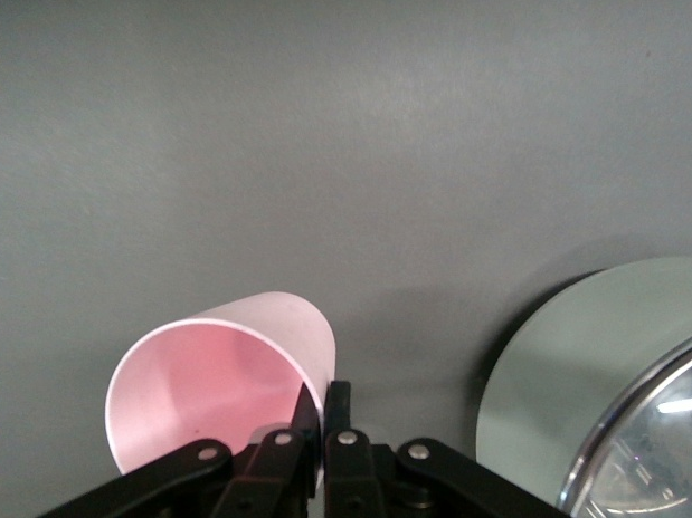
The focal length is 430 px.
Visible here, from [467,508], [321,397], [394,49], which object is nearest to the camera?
[467,508]

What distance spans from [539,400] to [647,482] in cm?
10.7

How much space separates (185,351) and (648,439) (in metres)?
0.276

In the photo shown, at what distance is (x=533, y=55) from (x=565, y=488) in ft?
0.871

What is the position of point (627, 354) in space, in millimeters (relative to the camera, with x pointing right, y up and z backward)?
(131, -45, -200)

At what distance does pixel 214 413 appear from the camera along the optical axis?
0.670ft

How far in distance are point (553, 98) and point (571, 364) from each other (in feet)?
0.599

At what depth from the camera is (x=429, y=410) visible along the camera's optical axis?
12.48 inches

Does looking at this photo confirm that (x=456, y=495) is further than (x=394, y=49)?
No

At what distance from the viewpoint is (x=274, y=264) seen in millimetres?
308

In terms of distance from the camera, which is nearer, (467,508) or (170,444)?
(467,508)

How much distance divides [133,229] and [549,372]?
285 mm

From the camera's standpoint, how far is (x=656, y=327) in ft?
0.664

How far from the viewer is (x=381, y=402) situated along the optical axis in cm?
31.7

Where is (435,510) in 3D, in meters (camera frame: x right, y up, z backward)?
(0.022, -0.061, -0.104)

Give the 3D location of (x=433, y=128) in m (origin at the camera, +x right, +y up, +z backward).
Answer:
(0.060, 0.090, -0.300)

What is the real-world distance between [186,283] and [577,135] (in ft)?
0.966

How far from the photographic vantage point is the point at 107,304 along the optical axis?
311mm

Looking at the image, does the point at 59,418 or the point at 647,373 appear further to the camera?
the point at 59,418

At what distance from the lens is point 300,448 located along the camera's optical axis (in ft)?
0.380

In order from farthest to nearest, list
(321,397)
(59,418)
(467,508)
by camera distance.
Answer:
(59,418)
(321,397)
(467,508)

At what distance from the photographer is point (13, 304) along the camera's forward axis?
0.312m

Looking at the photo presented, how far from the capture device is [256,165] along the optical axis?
30.2 cm
